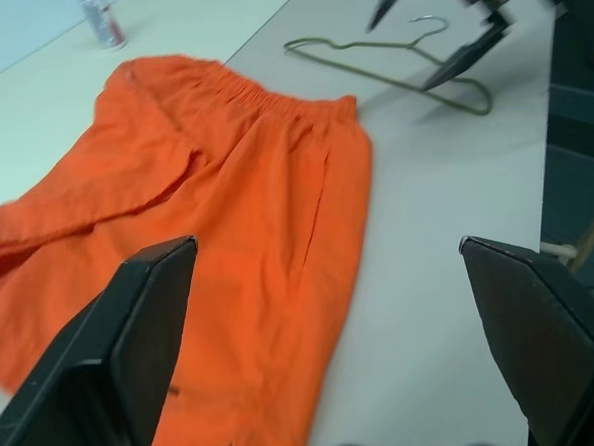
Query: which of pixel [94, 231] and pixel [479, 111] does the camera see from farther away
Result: Pixel [479, 111]
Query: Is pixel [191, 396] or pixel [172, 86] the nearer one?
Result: Pixel [191, 396]
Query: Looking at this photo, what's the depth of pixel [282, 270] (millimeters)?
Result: Around 270 mm
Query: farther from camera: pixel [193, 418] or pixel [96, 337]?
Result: Pixel [193, 418]
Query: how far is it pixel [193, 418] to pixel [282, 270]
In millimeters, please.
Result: Around 104 mm
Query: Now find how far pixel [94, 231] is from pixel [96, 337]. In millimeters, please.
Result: Around 290 mm
